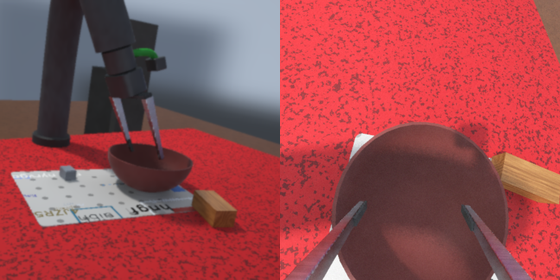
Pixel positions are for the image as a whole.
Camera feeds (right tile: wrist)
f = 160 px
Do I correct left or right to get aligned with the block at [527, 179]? right
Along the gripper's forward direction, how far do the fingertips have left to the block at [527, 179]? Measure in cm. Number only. 6.0
